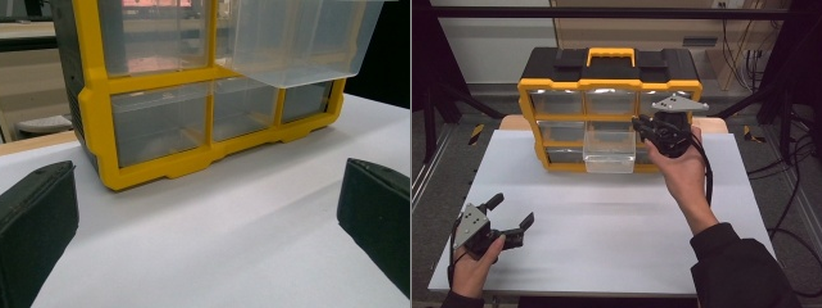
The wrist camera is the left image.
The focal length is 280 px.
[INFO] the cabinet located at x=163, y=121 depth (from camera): 299 mm.
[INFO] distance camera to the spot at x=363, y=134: 468 mm.
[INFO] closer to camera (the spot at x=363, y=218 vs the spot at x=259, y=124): The spot at x=363, y=218.
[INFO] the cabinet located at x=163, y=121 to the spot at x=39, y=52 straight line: 1179 mm.
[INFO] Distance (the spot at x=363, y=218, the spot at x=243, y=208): 197 mm.
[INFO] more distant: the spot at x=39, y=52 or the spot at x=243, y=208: The spot at x=39, y=52.
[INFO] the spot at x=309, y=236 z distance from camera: 251 mm.
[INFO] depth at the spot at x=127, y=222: 253 mm.
